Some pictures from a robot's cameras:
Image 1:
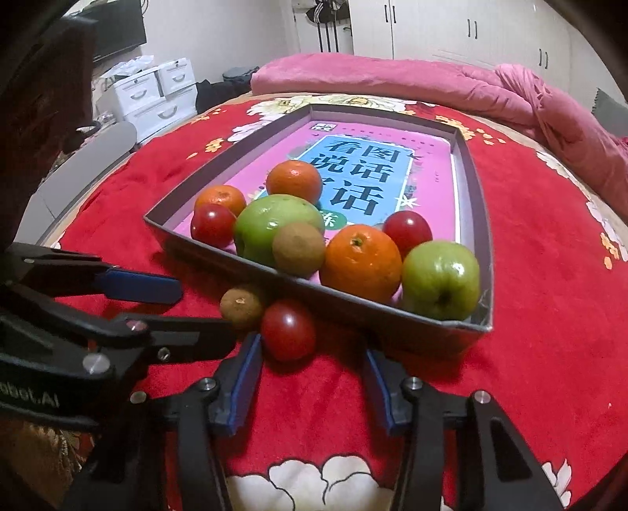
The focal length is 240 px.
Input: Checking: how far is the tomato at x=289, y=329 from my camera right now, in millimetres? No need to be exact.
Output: About 107mm.
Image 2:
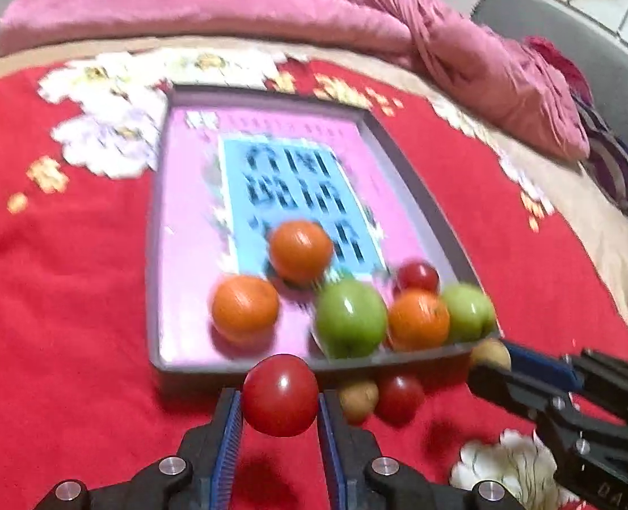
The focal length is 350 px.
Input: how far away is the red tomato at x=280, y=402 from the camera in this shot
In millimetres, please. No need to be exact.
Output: About 104mm.
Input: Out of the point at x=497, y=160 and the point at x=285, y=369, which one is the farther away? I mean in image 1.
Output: The point at x=497, y=160.
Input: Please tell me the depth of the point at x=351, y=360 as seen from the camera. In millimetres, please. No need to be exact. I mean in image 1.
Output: About 112mm.
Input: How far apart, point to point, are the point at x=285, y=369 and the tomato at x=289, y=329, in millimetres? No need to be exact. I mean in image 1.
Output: About 23mm.
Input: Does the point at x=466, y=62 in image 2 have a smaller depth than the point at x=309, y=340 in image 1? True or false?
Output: False.
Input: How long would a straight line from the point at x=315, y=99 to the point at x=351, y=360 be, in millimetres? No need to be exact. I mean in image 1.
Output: About 493mm.
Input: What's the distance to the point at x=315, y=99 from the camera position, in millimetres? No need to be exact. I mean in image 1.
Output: About 400mm.
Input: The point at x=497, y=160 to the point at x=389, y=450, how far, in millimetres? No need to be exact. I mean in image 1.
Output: About 350mm.
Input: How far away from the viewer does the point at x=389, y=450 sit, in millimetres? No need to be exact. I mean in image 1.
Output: About 81mm.
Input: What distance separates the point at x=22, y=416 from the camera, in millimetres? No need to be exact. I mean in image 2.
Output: About 118mm.
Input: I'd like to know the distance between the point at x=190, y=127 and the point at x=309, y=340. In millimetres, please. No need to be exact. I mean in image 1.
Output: About 538mm.
